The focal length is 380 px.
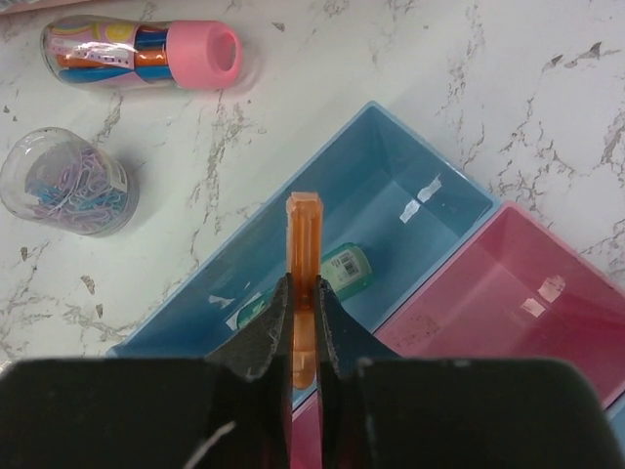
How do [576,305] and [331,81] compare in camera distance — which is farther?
[331,81]

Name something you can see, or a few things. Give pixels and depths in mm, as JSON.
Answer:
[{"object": "orange crayon-like stick", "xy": [302, 235], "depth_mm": 133}, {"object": "pink bin", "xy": [527, 293], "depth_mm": 208}, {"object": "pink cap", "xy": [194, 55], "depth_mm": 241}, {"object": "mint-green capsule", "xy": [345, 270], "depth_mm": 213}]

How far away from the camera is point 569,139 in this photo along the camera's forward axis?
22.4cm

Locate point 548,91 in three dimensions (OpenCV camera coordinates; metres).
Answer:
(0.146, -0.088, 0.232)

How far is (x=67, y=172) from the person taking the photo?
0.229 m

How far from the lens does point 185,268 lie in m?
0.252

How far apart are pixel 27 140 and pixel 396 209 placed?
9.00 inches

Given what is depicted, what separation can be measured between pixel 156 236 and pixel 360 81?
174 mm

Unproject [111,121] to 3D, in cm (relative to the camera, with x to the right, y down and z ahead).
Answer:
(-15.1, -8.6, 28.7)

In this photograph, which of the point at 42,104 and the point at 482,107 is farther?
the point at 42,104

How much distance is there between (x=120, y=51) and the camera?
249 mm

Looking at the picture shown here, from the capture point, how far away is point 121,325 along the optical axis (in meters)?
0.252

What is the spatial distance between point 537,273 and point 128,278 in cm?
24.5

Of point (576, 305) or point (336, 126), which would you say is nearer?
point (576, 305)

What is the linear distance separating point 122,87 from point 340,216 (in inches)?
7.30

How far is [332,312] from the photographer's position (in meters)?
0.110

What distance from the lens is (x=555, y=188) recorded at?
0.722 feet

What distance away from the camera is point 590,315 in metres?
0.171
